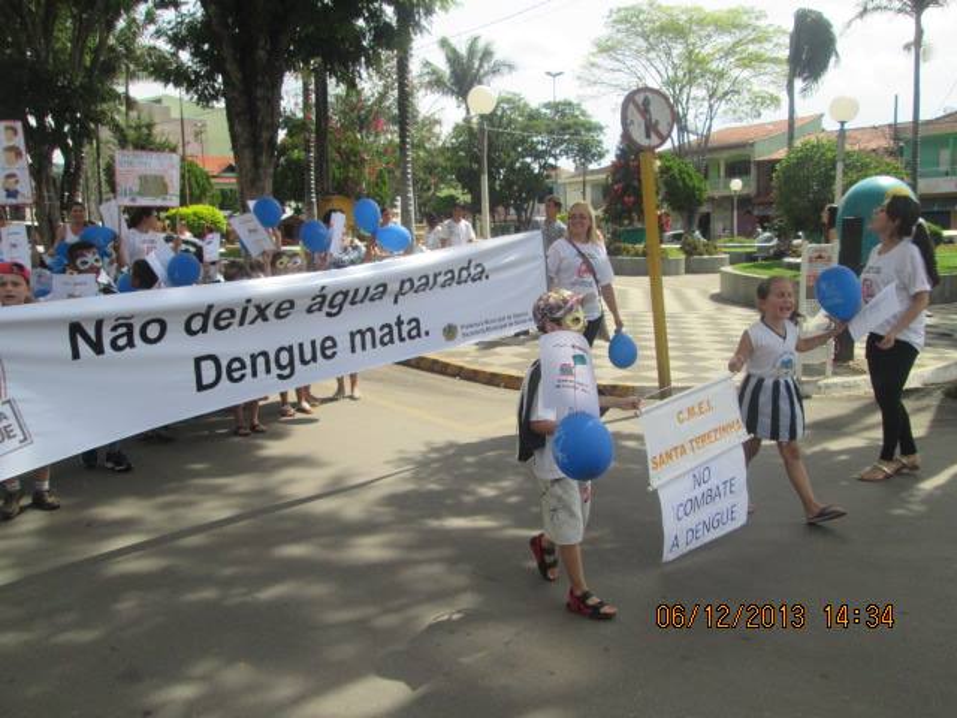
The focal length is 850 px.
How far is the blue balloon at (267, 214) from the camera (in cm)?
785.5
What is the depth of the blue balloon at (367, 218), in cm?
796.9
